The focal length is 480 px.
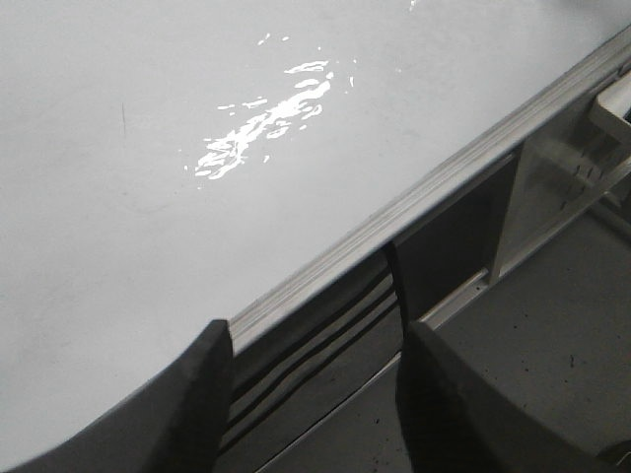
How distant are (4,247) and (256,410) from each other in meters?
0.295

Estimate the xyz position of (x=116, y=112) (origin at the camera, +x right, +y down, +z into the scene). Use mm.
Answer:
(-101, -53, 249)

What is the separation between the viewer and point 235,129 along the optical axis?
270 mm

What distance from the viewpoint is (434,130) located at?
1.020 feet

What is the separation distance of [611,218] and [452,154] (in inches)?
40.04

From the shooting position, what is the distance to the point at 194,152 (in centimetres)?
26.5

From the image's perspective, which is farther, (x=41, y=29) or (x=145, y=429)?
(x=41, y=29)

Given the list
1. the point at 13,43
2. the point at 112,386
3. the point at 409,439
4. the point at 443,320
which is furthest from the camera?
the point at 443,320

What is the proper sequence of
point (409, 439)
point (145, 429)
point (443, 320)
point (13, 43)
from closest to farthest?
point (145, 429) < point (409, 439) < point (13, 43) < point (443, 320)

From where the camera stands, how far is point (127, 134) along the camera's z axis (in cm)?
25.2

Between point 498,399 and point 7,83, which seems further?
point 7,83

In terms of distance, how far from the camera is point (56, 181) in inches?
9.65

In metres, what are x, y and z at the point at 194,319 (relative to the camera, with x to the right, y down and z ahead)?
(-0.070, 0.059, 0.280)

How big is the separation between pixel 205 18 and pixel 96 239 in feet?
0.424

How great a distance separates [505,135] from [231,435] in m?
0.360

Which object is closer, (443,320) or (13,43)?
(13,43)

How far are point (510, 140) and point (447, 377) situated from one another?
272 millimetres

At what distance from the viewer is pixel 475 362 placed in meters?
1.044

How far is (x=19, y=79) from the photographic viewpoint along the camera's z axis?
233mm

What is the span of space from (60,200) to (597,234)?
1192 millimetres

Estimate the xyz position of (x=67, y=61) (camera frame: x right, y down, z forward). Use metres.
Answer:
(-0.121, -0.075, 0.239)

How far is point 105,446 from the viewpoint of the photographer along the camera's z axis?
0.065 meters

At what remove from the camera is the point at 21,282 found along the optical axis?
24.8cm
